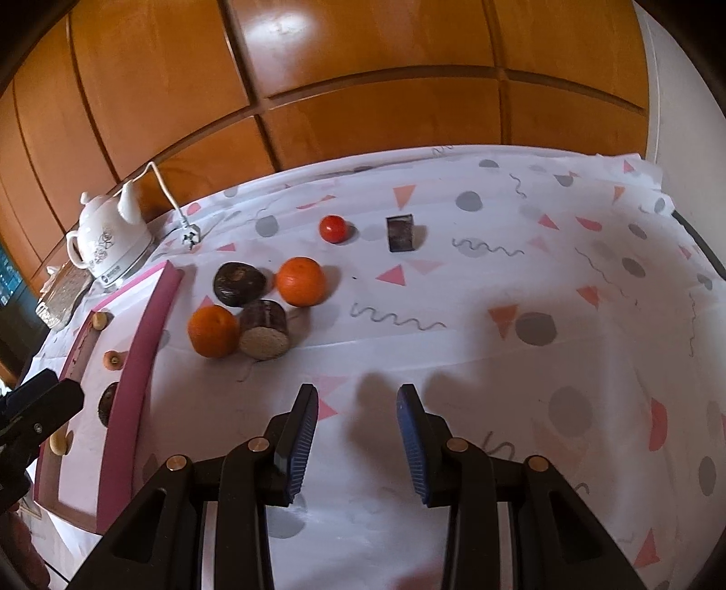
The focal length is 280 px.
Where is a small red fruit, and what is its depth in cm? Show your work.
Location: (334, 228)
Opposite edges: (319, 229), (347, 229)
Size in the image = 347 − 319 = 28 px
True size ≈ 2.9 cm
Depth = focal length × true size / size in the image = 280 × 2.9 / 28 = 29.0 cm
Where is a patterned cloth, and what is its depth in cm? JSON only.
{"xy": [553, 314], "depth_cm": 16.5}
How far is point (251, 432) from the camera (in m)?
0.152
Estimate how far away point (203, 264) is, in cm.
30.9
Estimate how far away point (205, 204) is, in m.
0.415
